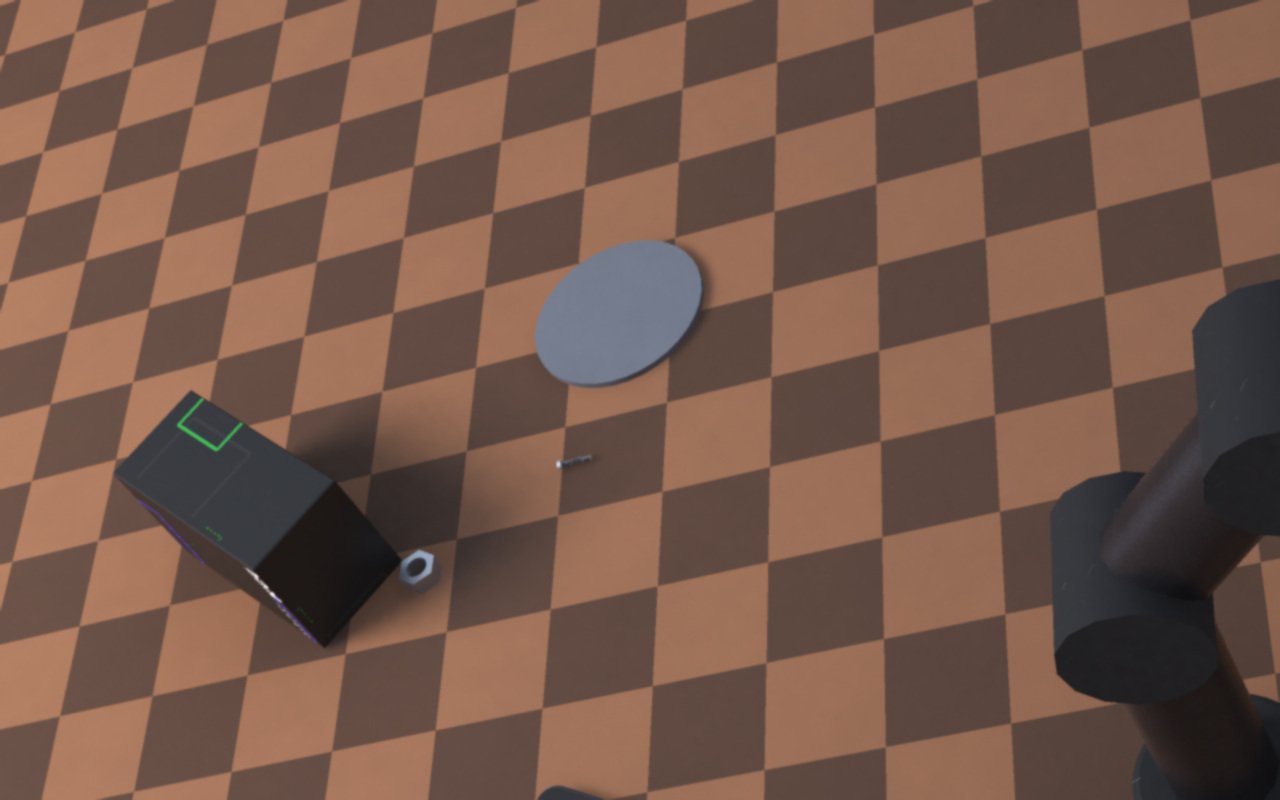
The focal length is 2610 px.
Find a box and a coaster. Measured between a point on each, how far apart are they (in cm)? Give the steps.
Box: at (259, 517), depth: about 135.4 cm
Coaster: at (619, 314), depth: about 144.3 cm
Difference across the image: about 21.5 cm
Depth difference = 144.3 - 135.4 = 8.9 cm
Straight-line distance = sqrt(difference across the image^2 + depth difference^2) = sqrt(21.5^2 + 8.9^2) = 23.3 cm
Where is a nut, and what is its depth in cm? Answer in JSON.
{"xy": [415, 567], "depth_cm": 138.9}
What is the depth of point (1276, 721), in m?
1.085
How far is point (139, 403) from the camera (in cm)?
157.5
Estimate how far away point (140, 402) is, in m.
1.575
